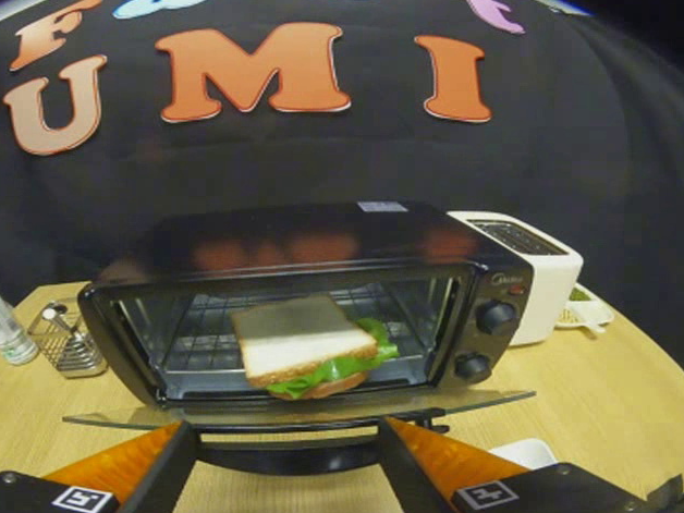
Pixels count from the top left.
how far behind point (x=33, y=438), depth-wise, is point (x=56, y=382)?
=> 9.9 cm.
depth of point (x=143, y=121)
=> 58.9 cm.
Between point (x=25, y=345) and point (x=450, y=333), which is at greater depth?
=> Point (x=25, y=345).
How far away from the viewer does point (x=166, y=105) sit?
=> 58.3 cm.
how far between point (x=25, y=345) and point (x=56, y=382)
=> 11.2 cm.
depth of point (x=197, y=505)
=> 20.9 cm.
